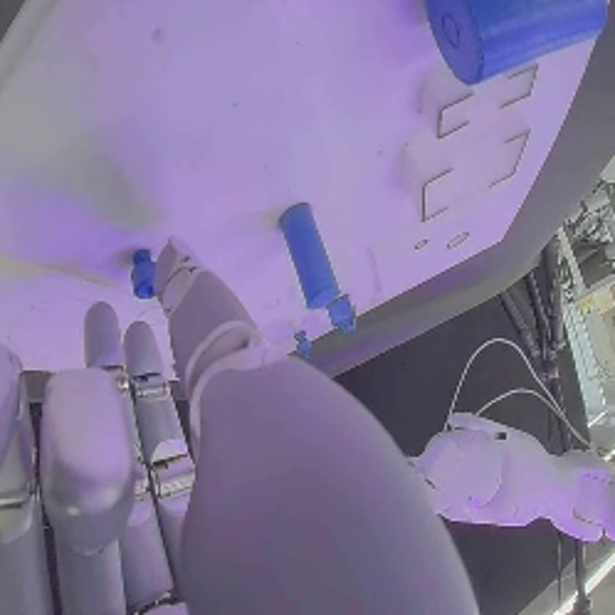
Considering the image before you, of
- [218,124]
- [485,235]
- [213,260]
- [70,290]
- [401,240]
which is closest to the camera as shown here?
[218,124]

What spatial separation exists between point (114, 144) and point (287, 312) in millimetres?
214

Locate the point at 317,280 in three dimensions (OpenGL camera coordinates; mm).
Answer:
(4, 10, -152)

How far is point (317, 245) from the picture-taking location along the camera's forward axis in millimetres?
158

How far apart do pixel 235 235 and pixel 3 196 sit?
0.378 ft

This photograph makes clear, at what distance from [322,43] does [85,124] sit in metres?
0.081

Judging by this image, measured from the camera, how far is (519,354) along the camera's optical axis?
2.413ft

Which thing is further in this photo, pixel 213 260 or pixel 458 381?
pixel 458 381

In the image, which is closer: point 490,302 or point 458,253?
point 458,253

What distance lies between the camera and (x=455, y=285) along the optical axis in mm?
491

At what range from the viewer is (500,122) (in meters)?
0.157

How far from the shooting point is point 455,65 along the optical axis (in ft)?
0.342

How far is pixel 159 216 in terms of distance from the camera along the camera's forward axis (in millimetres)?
140

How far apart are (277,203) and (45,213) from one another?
4.31 inches

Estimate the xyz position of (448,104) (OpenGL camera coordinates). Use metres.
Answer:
(0.065, 0.075, -0.142)

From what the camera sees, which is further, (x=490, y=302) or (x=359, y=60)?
(x=490, y=302)

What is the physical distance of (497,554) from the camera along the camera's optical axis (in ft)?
3.000

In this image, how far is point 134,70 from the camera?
0.085 metres

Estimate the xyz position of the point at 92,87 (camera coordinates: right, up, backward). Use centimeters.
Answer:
(-6.0, 5.7, -8.1)

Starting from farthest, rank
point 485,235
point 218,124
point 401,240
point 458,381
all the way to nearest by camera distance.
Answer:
point 458,381 → point 485,235 → point 401,240 → point 218,124

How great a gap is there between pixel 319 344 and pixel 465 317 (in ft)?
1.488

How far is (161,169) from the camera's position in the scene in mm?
121

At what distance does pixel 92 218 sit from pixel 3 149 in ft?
0.157
